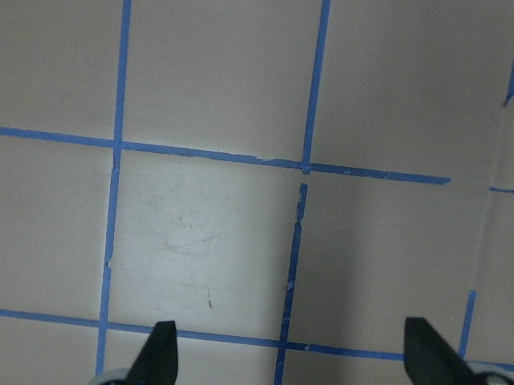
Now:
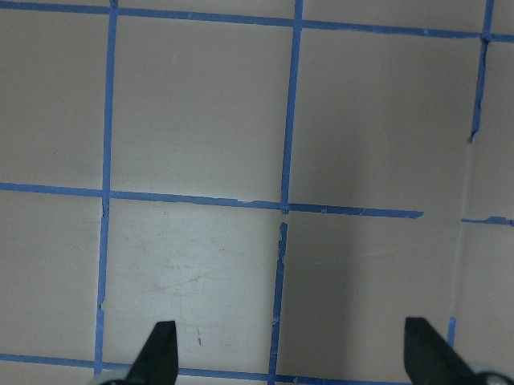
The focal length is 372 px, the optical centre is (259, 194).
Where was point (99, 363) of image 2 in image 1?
[104, 323]
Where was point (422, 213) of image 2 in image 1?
[449, 180]
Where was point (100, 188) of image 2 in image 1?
[112, 137]
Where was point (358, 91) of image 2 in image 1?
[390, 47]
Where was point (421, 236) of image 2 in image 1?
[446, 203]
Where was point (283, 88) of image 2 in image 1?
[310, 39]
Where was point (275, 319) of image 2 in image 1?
[289, 284]
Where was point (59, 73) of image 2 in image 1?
[71, 11]
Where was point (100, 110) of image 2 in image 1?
[114, 54]
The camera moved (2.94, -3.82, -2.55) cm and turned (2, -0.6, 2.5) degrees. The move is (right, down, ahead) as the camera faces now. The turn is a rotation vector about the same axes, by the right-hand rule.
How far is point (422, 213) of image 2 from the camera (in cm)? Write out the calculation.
In image 1: (449, 180)
Lens distortion: small
With the camera's turn undone = (449, 180) rotated by (-2, 0.6, -2.5) degrees = (453, 185)
Parallax in x = 453 - 422 = 31 px
Pixels from centre = 453 - 259 = 194 px
Depth = (focal length · move right - pixels from centre · move ahead) / parallax = (372 · 2.94 - 194 · (-2.55)) / 31 = (1093.68 - (-494.7)) / 31 = 1588.38 / 31 = 51.2 cm
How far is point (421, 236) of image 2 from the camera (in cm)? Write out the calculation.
In image 1: (446, 203)
Lens distortion: small
With the camera's turn undone = (446, 203) rotated by (-2, 0.6, -2.5) degrees = (452, 208)
Parallax in x = 452 - 421 = 31 px
Pixels from centre = 452 - 259 = 193 px
Depth = (focal length · move right - pixels from centre · move ahead) / parallax = (372 · 2.94 - 193 · (-2.55)) / 31 = (1093.68 - (-492.15)) / 31 = 1585.83 / 31 = 51.2 cm
